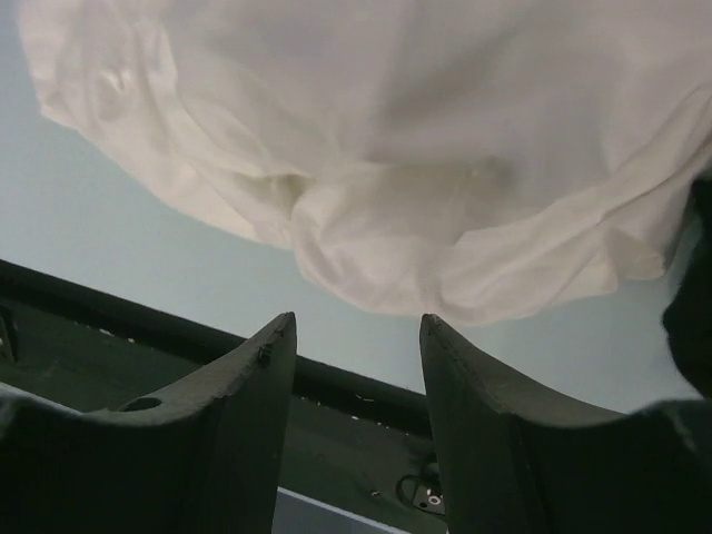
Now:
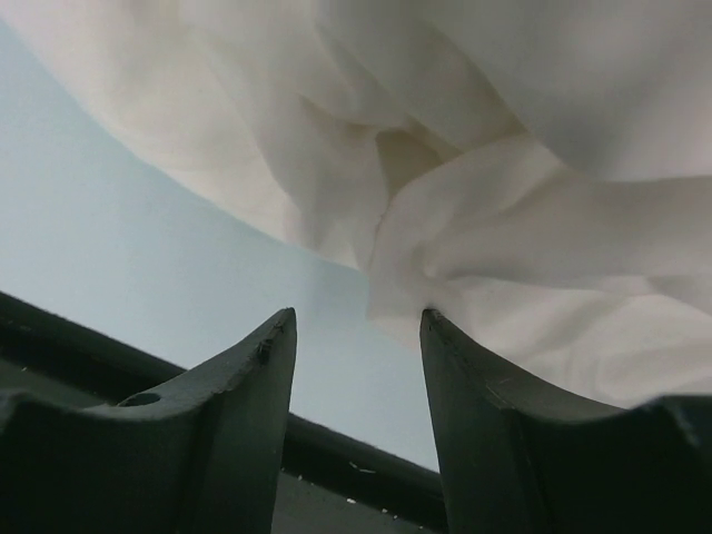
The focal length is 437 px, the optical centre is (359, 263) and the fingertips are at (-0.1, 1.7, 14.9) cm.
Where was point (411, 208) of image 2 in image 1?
[300, 217]
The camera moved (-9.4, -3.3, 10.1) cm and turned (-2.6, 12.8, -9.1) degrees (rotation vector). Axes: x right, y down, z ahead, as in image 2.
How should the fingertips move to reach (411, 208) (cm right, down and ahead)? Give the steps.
In image 1: (300, 217)
Lens distortion: small
Corrected for the turn = (300, 217) rotated by (2.6, -12.8, 9.1) degrees = (206, 176)
Shift in x = 206 − 411 = -205 px
Pixels from centre = 206 − 359 = -153 px
Depth = (focal length × move right − pixels from centre × move ahead) / shift = (437 × (-9.4) − (-153) × 10.1) / (-205) = (-4107.8 − (-1545.3)) / (-205) = -2562.5 / (-205) = 12.5 cm
Right of the camera = (x − centre x) × depth / focal length = (411 − 359) × 12.5 / 437 = 1.5 cm
Down from the camera = (y − centre y) × depth / focal length = (208 − 263) × 12.5 / 437 = -1.6 cm
From the fingertips = (right, down, depth) − fingertips = (1.5, -1.6, 12.5) − (-0.1, 1.7, 14.9) = (1.6, -3.3, -2.4) cm
Would closing now pinch that exact spot? no
